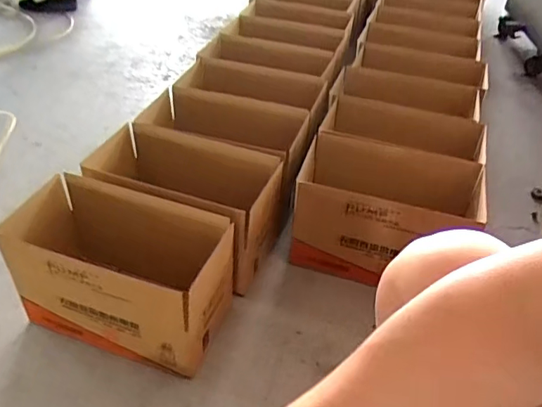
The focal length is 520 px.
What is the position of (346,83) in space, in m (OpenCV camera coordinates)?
(0.180, -0.287, 1.261)

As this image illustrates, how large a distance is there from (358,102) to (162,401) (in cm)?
74.6

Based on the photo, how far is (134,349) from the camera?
2.834ft

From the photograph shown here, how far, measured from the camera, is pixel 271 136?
1.211 metres

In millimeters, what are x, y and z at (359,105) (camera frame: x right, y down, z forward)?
(198, -221, 1182)

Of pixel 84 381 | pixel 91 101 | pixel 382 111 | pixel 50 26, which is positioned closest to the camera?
pixel 84 381

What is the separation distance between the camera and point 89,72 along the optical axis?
5.231ft

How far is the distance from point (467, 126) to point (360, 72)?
0.900 feet

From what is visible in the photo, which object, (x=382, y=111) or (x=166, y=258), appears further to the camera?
(x=382, y=111)

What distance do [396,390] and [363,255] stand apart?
68.3 centimetres

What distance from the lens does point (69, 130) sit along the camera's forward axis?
1.398 metres

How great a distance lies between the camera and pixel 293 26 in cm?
157.2

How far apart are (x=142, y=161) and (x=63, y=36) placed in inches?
40.88

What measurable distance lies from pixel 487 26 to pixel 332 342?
2230 millimetres

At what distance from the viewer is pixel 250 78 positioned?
135.0cm

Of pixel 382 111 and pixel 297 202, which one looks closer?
pixel 297 202

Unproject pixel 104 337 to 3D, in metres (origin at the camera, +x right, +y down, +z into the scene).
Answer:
(-0.282, 0.228, 0.879)

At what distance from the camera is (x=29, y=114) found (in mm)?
1379

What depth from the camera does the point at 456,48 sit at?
5.625ft

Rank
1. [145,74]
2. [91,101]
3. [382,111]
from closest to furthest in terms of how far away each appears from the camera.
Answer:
1. [382,111]
2. [91,101]
3. [145,74]

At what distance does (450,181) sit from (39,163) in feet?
3.282

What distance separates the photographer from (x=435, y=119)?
1.139 m

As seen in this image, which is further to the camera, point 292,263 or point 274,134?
point 274,134
